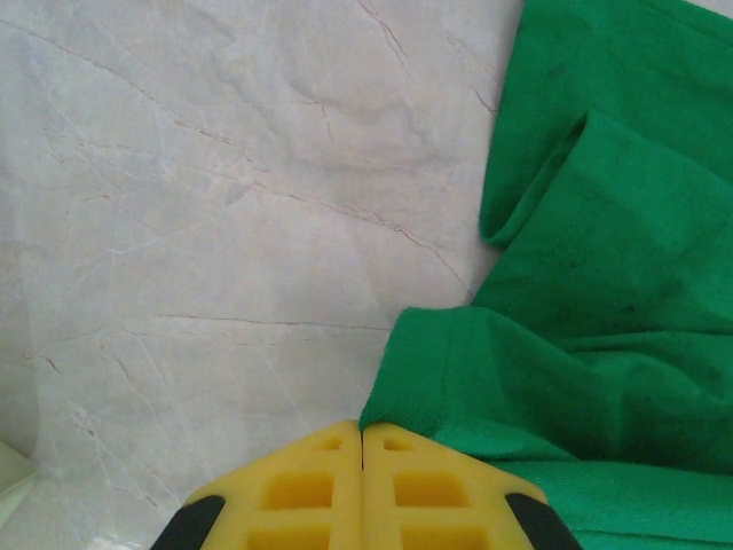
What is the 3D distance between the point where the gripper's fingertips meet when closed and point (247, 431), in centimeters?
8.3

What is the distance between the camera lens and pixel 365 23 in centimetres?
17.6

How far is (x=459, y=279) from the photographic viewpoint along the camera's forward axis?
17.4 centimetres

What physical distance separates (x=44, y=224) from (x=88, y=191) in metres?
0.019

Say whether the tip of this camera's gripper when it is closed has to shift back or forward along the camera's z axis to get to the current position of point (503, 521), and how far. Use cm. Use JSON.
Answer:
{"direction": "back", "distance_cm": 3.6}

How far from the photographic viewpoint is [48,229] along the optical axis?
0.159 metres

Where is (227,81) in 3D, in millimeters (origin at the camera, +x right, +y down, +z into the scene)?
(-50, -74, 169)

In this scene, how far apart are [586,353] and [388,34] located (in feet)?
0.476

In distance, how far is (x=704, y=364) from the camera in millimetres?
167

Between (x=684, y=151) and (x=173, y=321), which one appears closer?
(x=173, y=321)

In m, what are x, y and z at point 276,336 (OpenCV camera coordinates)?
(-0.031, 0.022, 0.165)

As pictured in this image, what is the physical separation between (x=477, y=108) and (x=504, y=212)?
0.043 metres

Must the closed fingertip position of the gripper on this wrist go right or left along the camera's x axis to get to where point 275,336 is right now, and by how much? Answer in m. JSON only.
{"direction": "left", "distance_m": 0.032}

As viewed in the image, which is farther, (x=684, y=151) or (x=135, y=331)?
(x=684, y=151)

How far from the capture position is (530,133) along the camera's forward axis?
0.176 m

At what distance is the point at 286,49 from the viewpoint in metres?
0.172

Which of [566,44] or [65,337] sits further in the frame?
[566,44]

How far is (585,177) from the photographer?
0.168 metres

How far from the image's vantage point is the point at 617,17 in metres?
0.187

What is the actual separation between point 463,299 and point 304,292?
0.061 meters

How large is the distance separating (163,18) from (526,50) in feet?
0.465

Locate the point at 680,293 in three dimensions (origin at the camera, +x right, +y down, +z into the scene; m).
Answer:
(0.124, 0.007, 0.171)

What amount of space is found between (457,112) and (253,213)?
8.9 cm

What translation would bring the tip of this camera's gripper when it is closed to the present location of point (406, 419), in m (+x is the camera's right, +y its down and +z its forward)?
(0.009, -0.004, 0.006)

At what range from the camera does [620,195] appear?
6.65 inches
